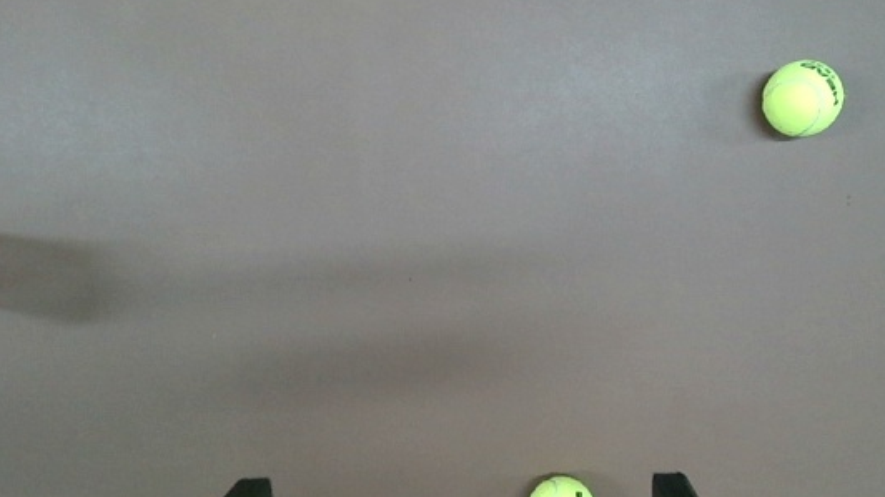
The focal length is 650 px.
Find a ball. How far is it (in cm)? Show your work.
Position in the image: (804, 93)
Edge pixels: (776, 72), (828, 125)
Apparent size = sqrt((828 - 776)**2 + (125 - 72)**2) = 74 px
Actual size ~ 6.6 cm
Distance = focal length * actual size / apparent size = 650 * 6.6 / 74 = 58.0 cm
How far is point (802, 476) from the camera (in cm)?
66.4
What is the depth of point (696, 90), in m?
0.609
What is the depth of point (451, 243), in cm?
63.6
